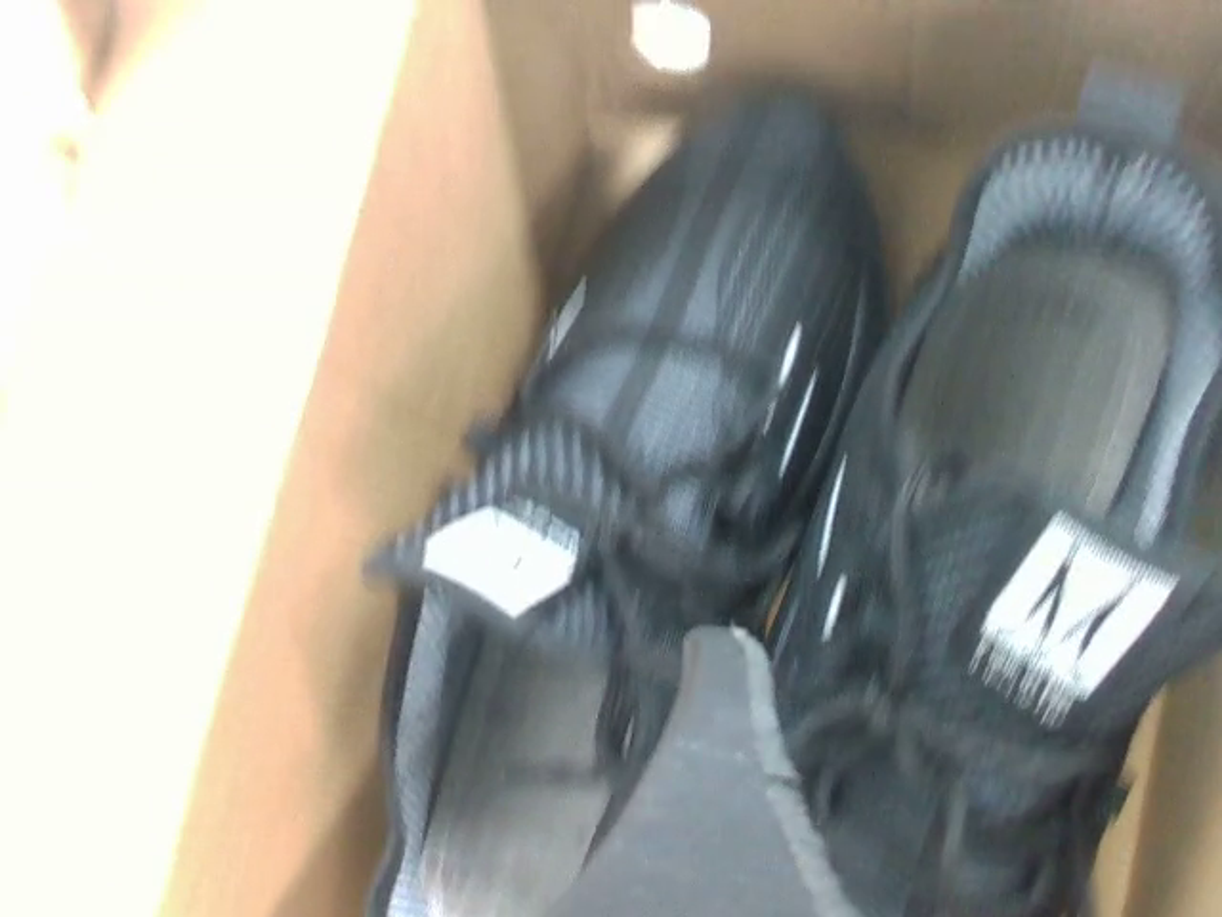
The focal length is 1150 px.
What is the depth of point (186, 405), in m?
0.299
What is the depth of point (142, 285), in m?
0.326
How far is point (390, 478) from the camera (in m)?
0.309
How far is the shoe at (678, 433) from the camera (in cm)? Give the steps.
Physical size ≈ 22.1 cm
Opposite edges: (392, 832), (859, 183)
Size in pixels = √((859 - 392)² + (832 - 183)²) = 800 px
Depth = focal length · physical size / size in pixels = 1150 · 22.1 / 800 = 31.8 cm
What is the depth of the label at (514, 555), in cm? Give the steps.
Physical size ≈ 2.9 cm
Opposite edges: (453, 522), (565, 583)
Size in pixels = √((565 - 453)² + (583 - 522)²) = 128 px
Depth = focal length · physical size / size in pixels = 1150 · 2.9 / 128 = 26.1 cm
